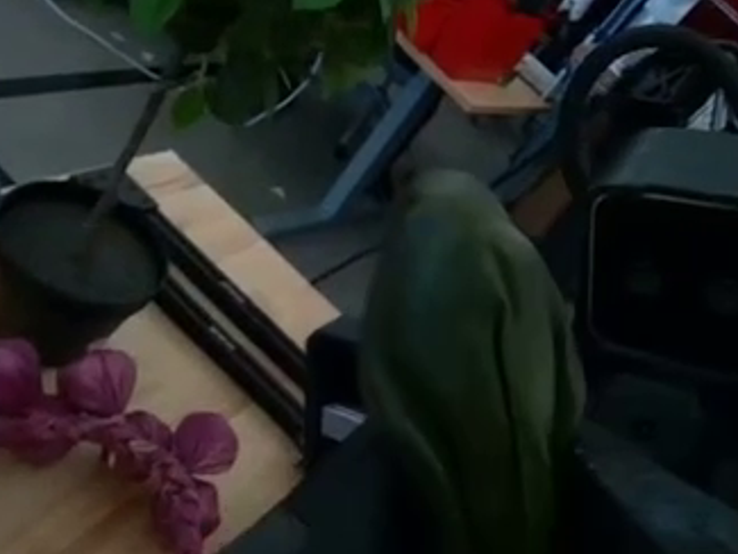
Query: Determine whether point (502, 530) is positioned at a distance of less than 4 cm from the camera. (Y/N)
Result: N
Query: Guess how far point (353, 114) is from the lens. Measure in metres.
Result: 3.347 m
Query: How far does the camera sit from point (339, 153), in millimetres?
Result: 3044 mm
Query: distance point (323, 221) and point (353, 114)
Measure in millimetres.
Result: 926 mm
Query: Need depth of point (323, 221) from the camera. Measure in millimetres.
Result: 2593 mm
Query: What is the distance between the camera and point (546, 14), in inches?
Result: 81.8 in
